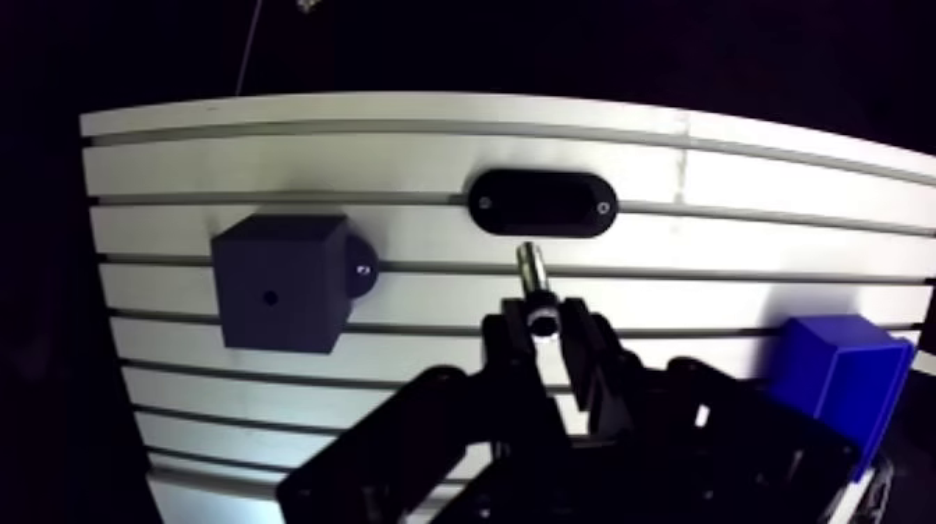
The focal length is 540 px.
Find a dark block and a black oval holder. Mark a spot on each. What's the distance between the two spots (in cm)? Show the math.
Dark block: pixel (279, 279), depth ≈ 31.4 cm
Black oval holder: pixel (543, 204), depth ≈ 35.2 cm
Offset in the image plane ≈ 17.4 cm
Depth offset = 35.2 - 31.4 = 3.8 cm
Straight-line distance = √(offset in the image plane² + depth offset²) = √(17.4² + 3.8²) = 17.8 cm
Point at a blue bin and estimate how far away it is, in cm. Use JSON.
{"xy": [843, 371], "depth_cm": 39.8}
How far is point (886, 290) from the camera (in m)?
0.382
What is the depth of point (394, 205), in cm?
37.1
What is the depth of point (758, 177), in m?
0.355
